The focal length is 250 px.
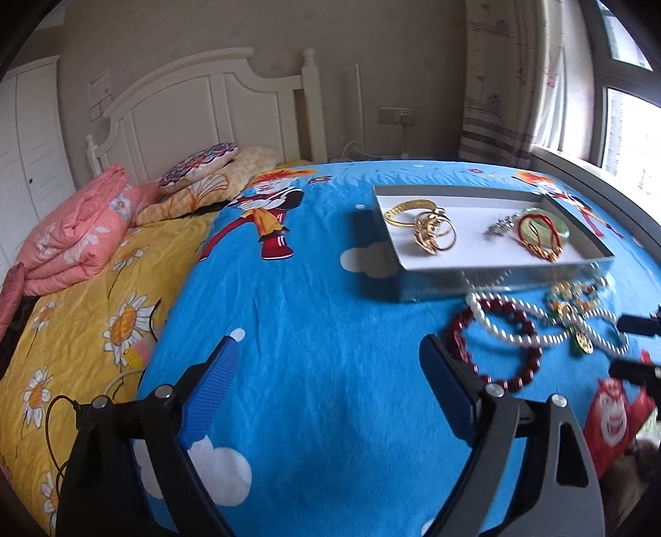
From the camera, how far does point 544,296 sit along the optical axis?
17.0 cm

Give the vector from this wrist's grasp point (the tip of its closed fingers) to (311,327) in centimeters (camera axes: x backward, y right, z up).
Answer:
(-4.7, -1.3, -0.5)

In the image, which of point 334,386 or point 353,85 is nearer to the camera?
point 334,386

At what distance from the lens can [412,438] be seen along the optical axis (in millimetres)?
110

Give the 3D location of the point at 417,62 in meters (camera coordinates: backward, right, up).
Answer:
(-0.822, 0.404, 0.961)

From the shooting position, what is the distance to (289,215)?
12.68 inches

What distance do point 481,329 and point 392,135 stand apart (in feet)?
3.775

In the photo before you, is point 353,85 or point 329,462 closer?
point 329,462

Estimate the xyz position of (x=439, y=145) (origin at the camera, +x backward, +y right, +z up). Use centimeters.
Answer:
(-107.4, 54.5, 62.9)

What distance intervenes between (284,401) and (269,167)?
3.226ft

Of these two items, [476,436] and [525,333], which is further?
[525,333]

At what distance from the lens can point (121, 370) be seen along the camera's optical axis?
312 millimetres

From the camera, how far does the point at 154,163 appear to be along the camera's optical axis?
1087 millimetres

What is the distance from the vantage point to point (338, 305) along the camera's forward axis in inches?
7.56

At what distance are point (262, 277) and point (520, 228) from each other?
288 millimetres

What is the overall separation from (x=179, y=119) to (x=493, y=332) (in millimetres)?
1442

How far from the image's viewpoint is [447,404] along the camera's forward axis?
77 mm

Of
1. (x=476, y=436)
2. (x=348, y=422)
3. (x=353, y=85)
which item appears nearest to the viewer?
(x=476, y=436)

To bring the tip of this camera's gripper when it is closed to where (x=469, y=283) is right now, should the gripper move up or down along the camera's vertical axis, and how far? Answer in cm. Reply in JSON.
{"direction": "up", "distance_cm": 2.6}

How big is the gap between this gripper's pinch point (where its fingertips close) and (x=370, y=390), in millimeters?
42

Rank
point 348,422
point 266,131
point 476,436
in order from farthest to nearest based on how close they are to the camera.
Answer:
point 266,131 → point 348,422 → point 476,436

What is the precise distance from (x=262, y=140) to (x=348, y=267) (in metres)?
1.088

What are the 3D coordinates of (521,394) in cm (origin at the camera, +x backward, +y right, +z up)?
(-11.3, 12.0, -7.7)

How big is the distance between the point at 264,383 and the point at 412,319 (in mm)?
110

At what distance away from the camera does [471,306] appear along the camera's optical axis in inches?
6.29

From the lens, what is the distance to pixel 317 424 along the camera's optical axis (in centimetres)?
12.3

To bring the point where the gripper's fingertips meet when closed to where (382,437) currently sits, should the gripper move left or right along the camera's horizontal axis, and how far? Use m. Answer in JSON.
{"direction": "right", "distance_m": 0.028}
